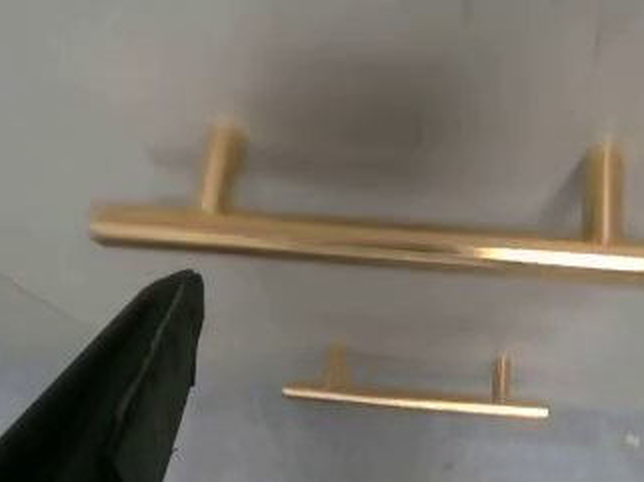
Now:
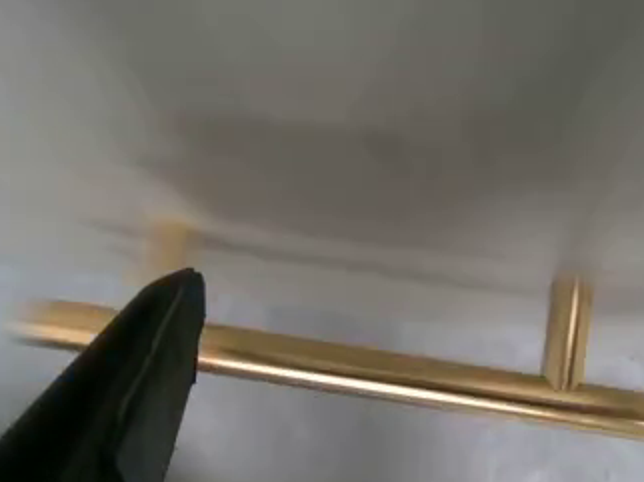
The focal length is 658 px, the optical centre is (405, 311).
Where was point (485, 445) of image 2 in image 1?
out of view
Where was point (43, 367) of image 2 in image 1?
out of view
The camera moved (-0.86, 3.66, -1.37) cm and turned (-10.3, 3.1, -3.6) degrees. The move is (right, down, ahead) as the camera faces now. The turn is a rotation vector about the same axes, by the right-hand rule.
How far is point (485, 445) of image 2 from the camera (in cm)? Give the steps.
Match in image 1: out of view, so can't triangulate
Depth ≈ 56.3 cm
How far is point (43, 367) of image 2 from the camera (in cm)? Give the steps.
Match in image 1: out of view, so can't triangulate
Depth ≈ 57.0 cm
